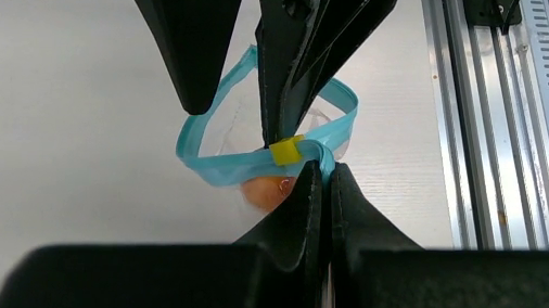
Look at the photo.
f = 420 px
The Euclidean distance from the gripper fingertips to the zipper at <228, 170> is two inches.
